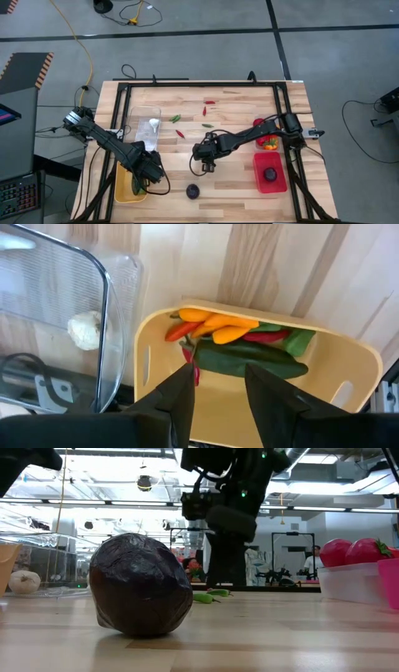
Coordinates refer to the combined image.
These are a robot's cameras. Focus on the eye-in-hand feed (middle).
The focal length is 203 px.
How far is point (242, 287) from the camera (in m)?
0.218
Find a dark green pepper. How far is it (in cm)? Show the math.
Position in the image: (249, 357)
Endpoints: (194, 349), (307, 370)
Size in the image = √((307 - 194)² + (370 - 349)²) = 115 px
Real size ≈ 12.5 cm
Depth = focal length · real size / size in the image = 203 · 12.5 / 115 = 22.1 cm
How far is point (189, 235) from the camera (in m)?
0.199
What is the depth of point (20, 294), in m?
0.244
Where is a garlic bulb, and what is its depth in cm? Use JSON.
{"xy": [84, 329], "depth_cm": 21.2}
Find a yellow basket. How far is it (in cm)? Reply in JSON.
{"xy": [355, 357], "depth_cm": 17.6}
